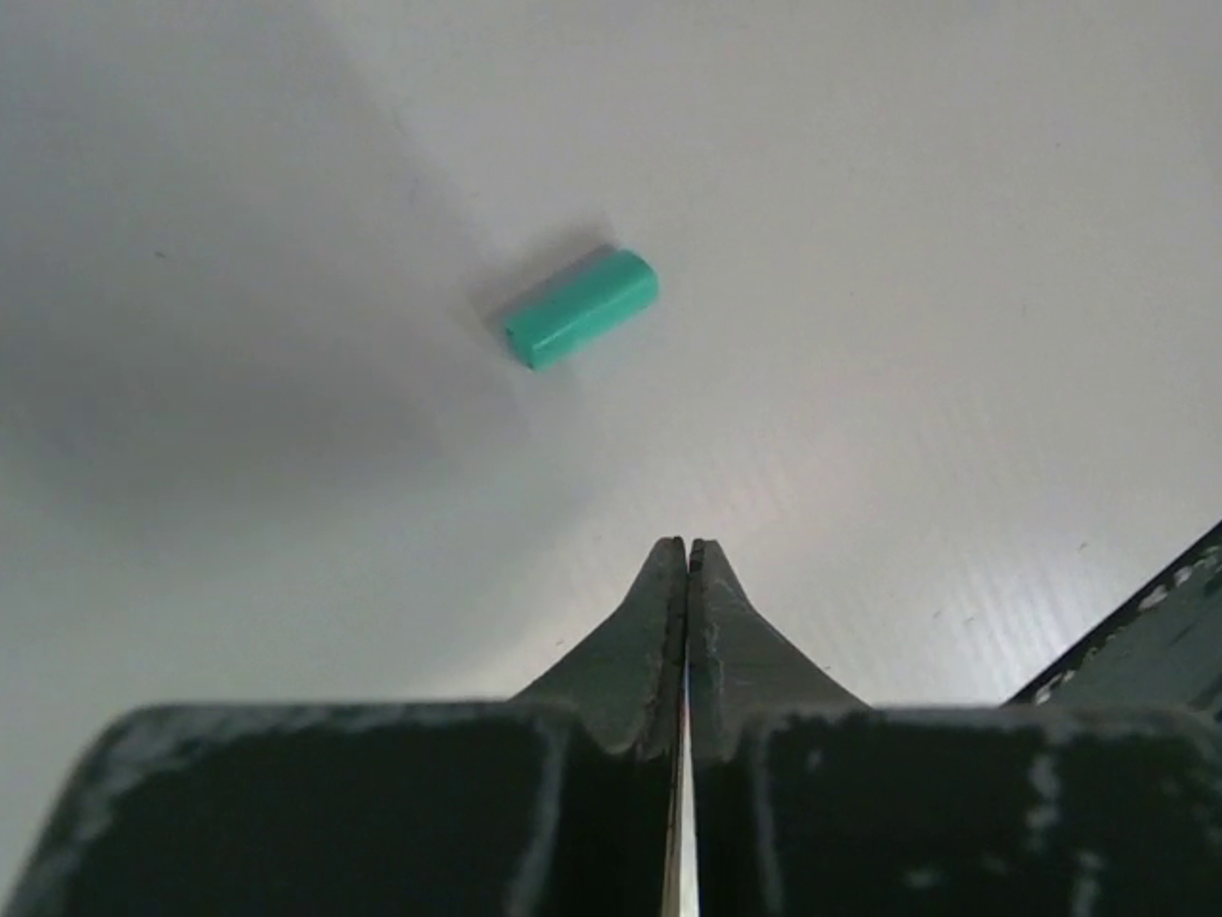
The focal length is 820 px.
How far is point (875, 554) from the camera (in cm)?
21.0
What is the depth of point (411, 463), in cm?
16.1
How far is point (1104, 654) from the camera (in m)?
0.249
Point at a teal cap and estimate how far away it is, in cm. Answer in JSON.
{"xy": [611, 291], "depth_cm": 16.9}
